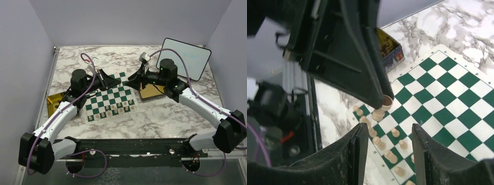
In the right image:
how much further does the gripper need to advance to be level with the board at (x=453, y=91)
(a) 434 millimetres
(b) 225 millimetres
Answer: b
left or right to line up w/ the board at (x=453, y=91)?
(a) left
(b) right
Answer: b
